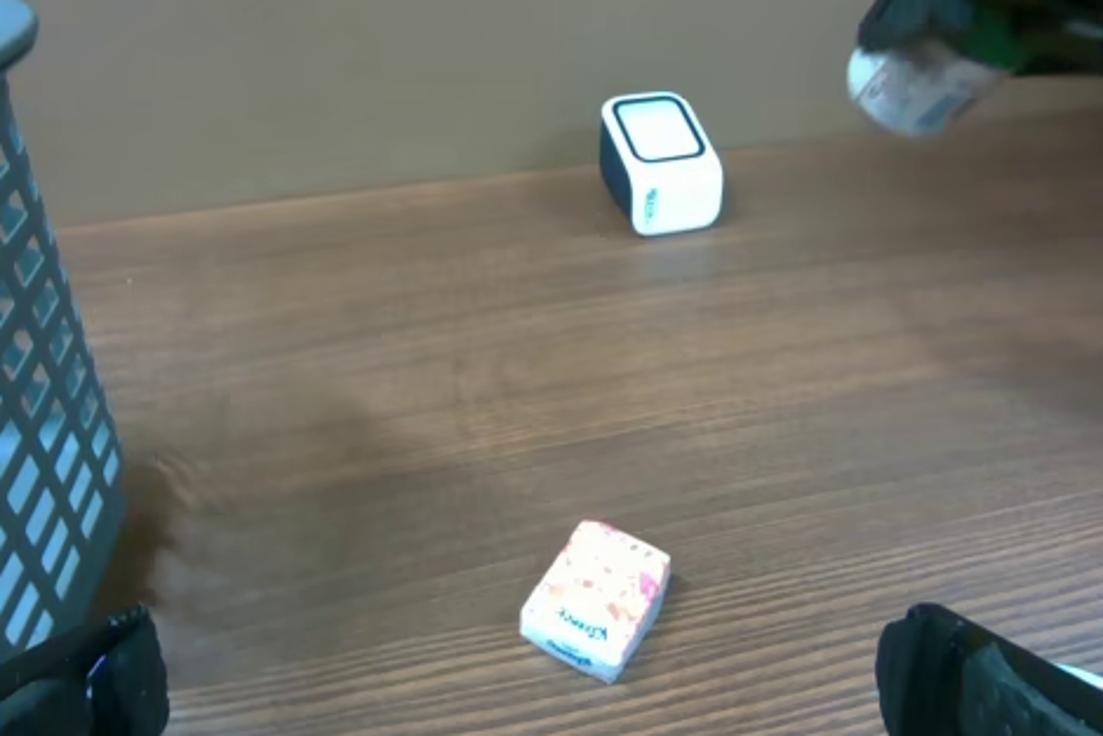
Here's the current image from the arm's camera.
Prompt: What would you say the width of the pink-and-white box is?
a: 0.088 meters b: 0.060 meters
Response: b

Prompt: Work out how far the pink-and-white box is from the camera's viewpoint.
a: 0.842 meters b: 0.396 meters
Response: b

